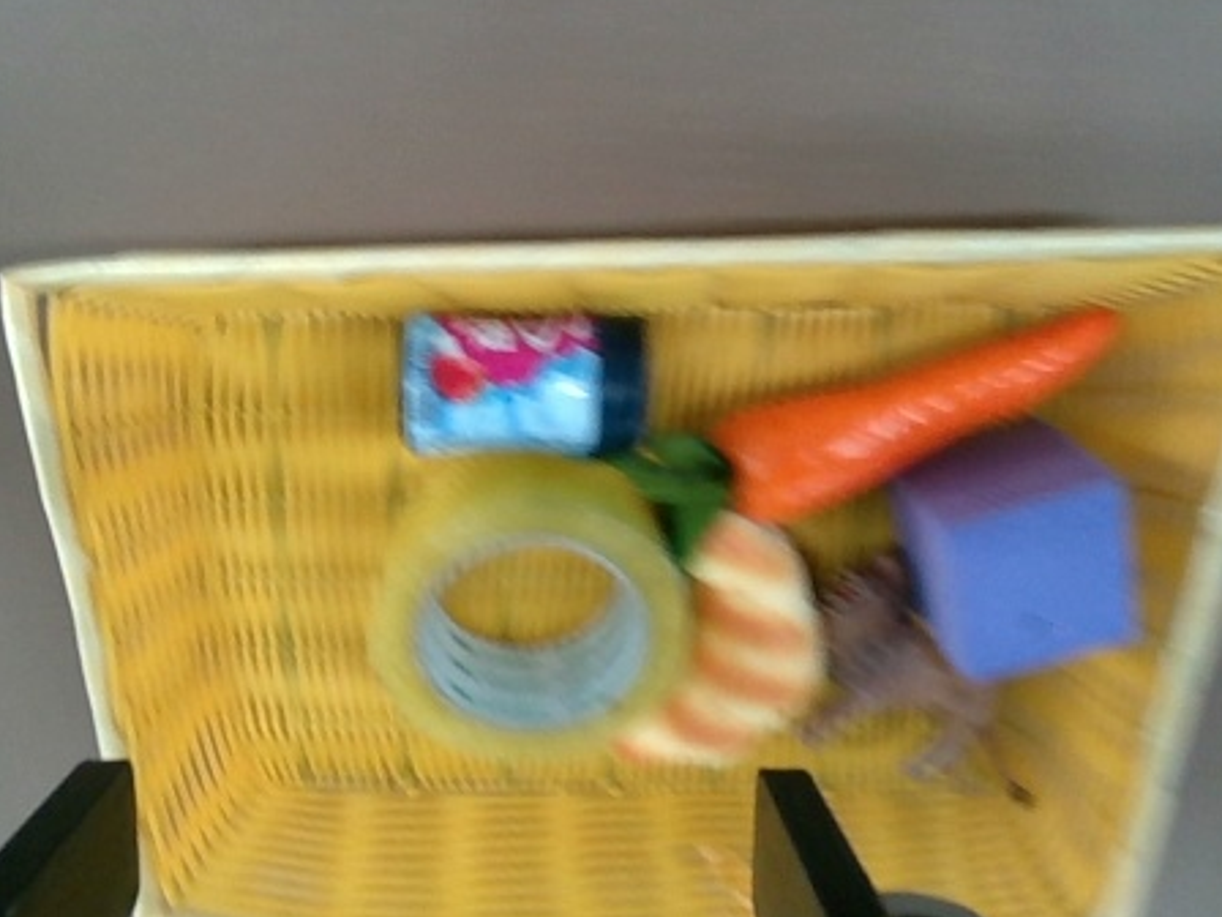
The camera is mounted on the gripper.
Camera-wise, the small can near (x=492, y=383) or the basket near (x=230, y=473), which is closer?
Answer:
the small can
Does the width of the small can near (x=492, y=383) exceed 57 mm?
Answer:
nope
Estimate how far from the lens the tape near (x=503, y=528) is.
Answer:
35.1 cm
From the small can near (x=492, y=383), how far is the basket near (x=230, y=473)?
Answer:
12.1 cm
